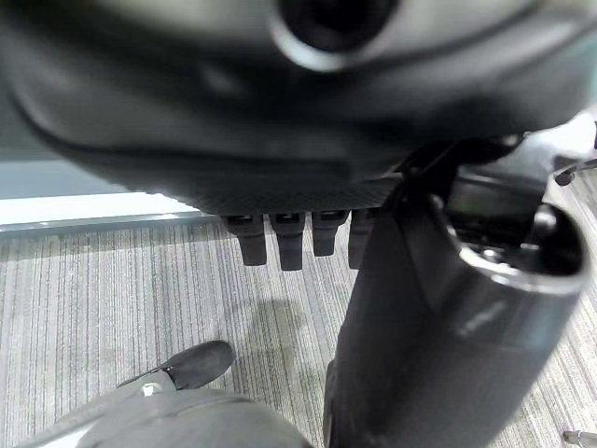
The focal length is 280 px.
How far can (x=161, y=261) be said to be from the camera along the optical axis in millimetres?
506

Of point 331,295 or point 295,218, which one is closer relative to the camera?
point 295,218

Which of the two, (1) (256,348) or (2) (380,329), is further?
(1) (256,348)

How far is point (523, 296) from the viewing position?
0.05m

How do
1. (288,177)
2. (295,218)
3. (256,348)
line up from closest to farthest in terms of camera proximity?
(288,177) → (295,218) → (256,348)

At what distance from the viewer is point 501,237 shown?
6.0cm

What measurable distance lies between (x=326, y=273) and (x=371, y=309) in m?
0.51

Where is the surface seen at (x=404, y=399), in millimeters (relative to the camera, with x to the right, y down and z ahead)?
(23, 40, 70)

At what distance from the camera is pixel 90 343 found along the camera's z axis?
44.4cm

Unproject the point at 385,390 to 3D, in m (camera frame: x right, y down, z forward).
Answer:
(0.019, 0.040, 0.073)

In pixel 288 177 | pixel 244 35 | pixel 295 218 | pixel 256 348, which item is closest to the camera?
pixel 244 35

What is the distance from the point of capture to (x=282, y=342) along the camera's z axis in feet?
1.69

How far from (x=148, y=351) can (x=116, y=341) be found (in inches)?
2.09

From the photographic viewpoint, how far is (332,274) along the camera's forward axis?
585 millimetres

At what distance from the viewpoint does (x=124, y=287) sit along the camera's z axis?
18.89 inches

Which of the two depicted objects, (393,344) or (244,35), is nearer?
(244,35)

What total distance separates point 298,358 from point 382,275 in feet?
1.61

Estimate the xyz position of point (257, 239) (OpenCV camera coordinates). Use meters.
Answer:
(-0.029, 0.002, 0.151)

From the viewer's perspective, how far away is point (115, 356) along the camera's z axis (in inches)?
17.56

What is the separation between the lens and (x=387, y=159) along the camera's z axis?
2.40 inches

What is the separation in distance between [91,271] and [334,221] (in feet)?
1.68

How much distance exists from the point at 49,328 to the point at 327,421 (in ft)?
1.72
